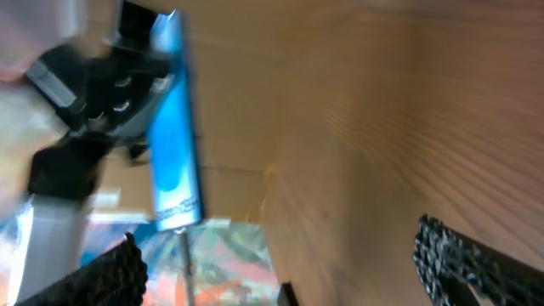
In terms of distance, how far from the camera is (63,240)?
30.2 cm

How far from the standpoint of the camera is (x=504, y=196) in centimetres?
24.0

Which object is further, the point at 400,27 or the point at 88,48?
the point at 88,48

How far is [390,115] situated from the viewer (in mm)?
392

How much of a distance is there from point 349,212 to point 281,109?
0.495 meters

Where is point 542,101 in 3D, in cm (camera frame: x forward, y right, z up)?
(22.1, 22.1, 4.1)

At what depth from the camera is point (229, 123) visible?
0.886 meters

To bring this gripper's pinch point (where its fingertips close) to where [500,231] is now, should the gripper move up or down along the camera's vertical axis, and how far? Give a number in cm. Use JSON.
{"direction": "down", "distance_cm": 3.5}

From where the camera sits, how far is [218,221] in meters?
1.024

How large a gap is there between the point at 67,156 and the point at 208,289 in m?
1.011

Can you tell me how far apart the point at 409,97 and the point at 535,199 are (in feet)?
0.596

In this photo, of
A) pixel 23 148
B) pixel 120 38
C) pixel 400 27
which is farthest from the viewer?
pixel 23 148

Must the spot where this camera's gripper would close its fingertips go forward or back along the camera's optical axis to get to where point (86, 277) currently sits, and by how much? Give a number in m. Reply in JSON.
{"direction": "back", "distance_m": 0.025}

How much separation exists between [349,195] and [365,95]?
169mm

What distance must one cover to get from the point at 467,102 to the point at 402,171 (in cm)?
11.3

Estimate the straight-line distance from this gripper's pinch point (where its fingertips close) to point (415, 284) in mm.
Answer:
47

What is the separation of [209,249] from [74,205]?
827mm

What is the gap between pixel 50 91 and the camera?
0.862ft

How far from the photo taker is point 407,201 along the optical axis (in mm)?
346

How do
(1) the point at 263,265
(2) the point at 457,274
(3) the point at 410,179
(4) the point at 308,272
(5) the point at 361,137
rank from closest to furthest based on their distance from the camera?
1. (2) the point at 457,274
2. (3) the point at 410,179
3. (5) the point at 361,137
4. (4) the point at 308,272
5. (1) the point at 263,265

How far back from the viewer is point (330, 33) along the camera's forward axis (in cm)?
60.7

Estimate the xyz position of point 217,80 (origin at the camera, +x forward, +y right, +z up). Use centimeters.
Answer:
(83.4, -15.8, 21.7)

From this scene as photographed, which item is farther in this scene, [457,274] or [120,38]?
[120,38]

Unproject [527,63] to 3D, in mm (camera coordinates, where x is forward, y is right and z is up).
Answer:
(235, 221, 76)

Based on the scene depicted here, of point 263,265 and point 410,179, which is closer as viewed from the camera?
point 410,179

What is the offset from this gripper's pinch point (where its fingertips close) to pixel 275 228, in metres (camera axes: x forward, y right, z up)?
(0.730, 0.019, -0.193)

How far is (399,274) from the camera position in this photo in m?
0.345
